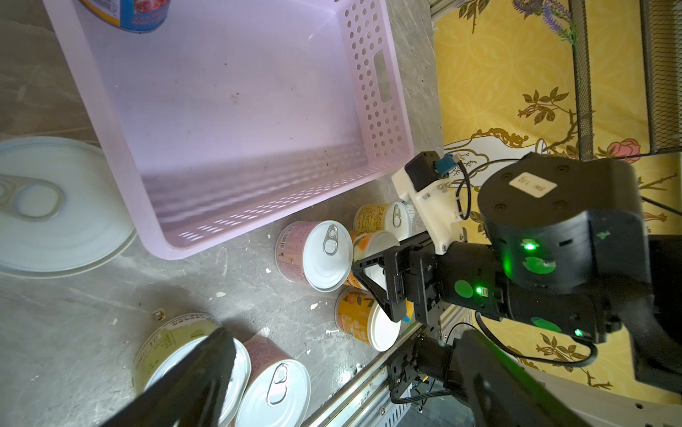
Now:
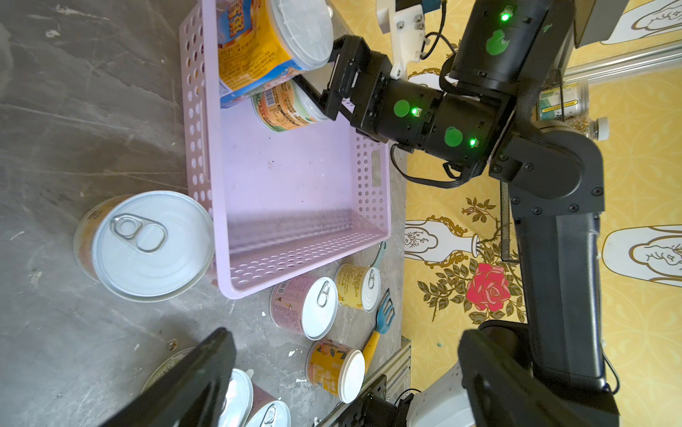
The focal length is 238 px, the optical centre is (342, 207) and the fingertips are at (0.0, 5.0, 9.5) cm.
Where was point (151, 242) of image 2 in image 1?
[40, 206]
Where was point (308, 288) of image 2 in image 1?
[306, 236]
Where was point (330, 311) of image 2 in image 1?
[345, 257]
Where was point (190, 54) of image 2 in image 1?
out of view
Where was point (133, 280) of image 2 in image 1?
[37, 256]
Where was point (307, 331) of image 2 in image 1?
[314, 283]
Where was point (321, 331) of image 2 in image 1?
[337, 281]
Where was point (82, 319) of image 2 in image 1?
[36, 302]
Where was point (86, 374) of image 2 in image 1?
[62, 354]
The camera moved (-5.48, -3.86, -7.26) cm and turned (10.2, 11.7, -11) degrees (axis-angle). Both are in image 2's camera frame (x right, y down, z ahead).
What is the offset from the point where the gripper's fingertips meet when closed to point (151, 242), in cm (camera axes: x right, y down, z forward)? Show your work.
Same point in image 1: (40, 206)
Lens distortion: small
Without the rotation = (40, 206) rotated by (-10.2, -11.7, 11) degrees = (-125, 171)
Parallax in x = -125 − 151 = -276 px
Pixels from centre = -125 − 342 = -467 px
Depth = (focal length × move right − pixels from centre × move ahead) / parallax = (238 × (-5.48) − (-467) × (-7.26)) / (-276) = (-1304.24 − 3390.42) / (-276) = -4694.66 / (-276) = 17.0 cm
Right of the camera = (x − centre x) × depth / focal length = (151 − 342) × 17.0 / 238 = -13.6 cm
Down from the camera = (y − centre y) × depth / focal length = (242 − 207) × 17.0 / 238 = 2.5 cm
Offset = (right, down, depth) − fingertips = (-13.6, 2.5, 17.0) − (0.0, 5.0, 9.5) = (-13.6, -2.5, 7.5) cm
Would the fingertips close on that exact spot? no
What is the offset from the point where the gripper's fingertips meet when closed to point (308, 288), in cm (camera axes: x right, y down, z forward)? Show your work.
Same point in image 1: (306, 236)
Lens distortion: small
Without the rotation = (306, 236) rotated by (-10.2, -11.7, 11) degrees = (242, 270)
Parallax in x = 242 − 308 = -66 px
Pixels from centre = 242 − 342 = -100 px
Depth = (focal length × move right − pixels from centre × move ahead) / parallax = (238 × (-5.48) − (-100) × (-7.26)) / (-66) = (-1304.24 − 726) / (-66) = -2030.24 / (-66) = 30.8 cm
Right of the camera ≈ -4.5 cm
Down from the camera ≈ 9.8 cm
Offset = (right, down, depth) − fingertips = (-4.5, 9.8, 30.8) − (0.0, 5.0, 9.5) = (-4.5, 4.8, 21.3) cm
Would the fingertips close on that exact spot? no
